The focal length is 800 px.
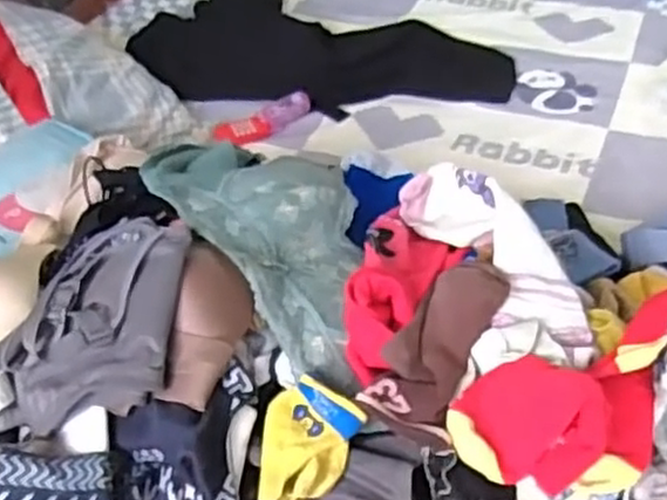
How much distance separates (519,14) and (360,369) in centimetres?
92.0

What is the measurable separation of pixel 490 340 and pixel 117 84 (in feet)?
2.415

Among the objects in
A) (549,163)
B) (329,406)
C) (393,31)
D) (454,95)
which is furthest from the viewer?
(393,31)

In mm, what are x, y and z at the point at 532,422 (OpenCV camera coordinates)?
(138, 119, 551)

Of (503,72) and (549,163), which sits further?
(503,72)

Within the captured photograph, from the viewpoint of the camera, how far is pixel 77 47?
1.127 metres

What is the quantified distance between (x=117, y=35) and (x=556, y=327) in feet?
3.199

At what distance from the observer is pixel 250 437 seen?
1.946 ft

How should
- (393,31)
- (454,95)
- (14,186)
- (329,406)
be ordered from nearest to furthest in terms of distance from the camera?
(329,406)
(14,186)
(454,95)
(393,31)

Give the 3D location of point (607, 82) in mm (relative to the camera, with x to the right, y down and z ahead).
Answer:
(399, -244, 1150)

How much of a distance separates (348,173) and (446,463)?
327mm

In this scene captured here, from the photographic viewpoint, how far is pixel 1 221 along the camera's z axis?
2.784 feet

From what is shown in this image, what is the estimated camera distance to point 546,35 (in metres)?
1.270

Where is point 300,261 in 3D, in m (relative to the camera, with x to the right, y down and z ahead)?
(-0.027, 0.010, 0.654)

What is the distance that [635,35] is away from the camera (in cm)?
123.7

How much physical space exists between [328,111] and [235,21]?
0.255m

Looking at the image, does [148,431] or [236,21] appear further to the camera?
[236,21]

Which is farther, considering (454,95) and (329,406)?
(454,95)

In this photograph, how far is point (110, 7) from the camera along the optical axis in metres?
1.400

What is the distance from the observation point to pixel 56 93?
41.77 inches

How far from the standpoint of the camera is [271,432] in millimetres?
577

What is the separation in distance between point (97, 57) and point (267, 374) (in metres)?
0.681

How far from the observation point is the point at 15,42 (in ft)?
3.577
